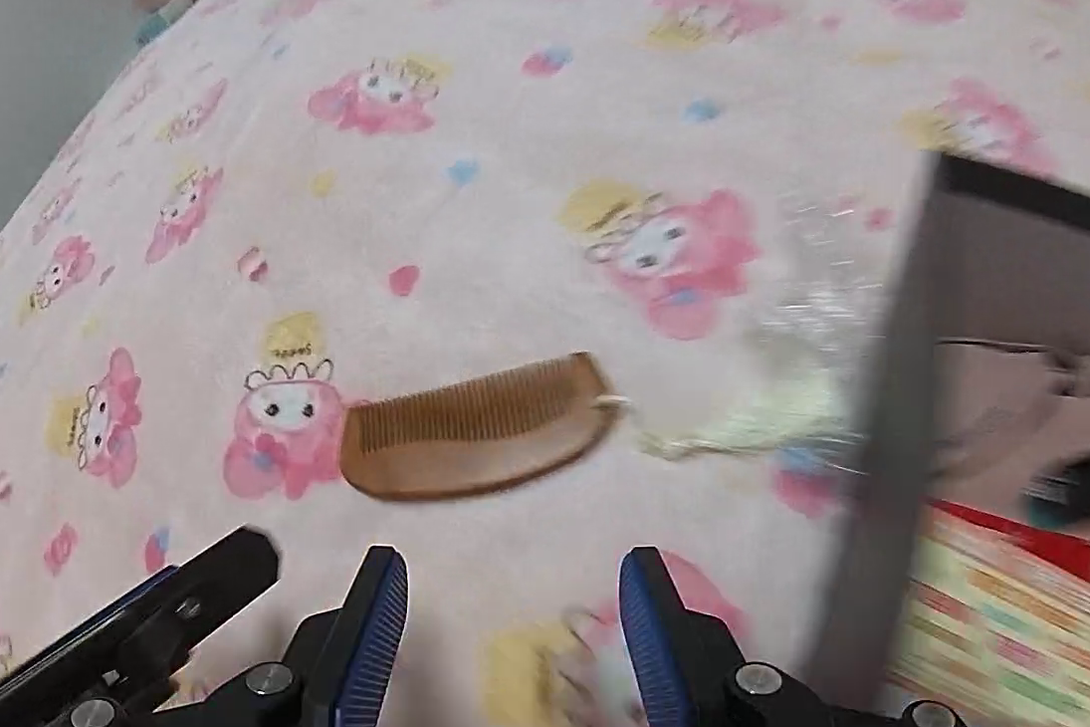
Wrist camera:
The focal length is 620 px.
Operator: Estimate the actual length of the brown wooden comb. Use millimeters. Digits only.
Robot: 127
Operator: Please tell me whether the brown wooden comb or the colourful card pack is farther from the camera.
Robot: brown wooden comb
Operator: How far into the scene is the bedspread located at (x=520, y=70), counting from the camera? Use millimeters. Digits only.
Robot: 361
Operator: I want to know how far the pale tassel located at (x=792, y=407) is from the colourful card pack located at (x=1017, y=617). Use millimeters. Digits only.
Robot: 118
